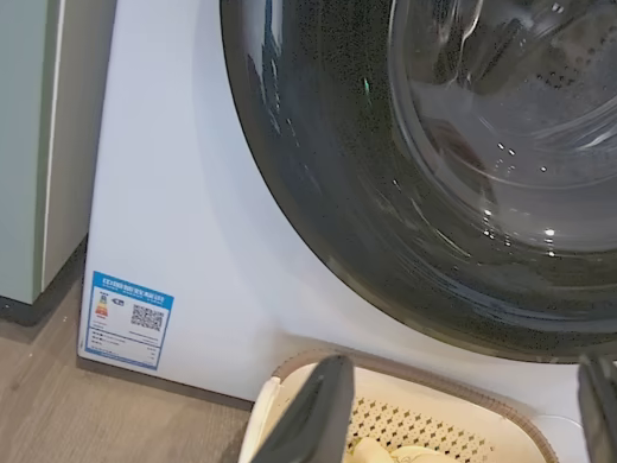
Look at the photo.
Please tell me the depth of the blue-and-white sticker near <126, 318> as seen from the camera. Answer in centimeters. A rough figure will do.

The camera is 60 cm from the blue-and-white sticker near <126, 318>.

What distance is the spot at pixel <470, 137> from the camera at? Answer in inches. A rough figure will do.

17 in or so.

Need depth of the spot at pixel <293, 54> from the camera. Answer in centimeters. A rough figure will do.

About 39 cm from the camera.

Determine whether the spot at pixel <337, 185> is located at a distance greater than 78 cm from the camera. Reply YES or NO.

NO

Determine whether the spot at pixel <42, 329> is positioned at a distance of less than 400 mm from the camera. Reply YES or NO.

NO

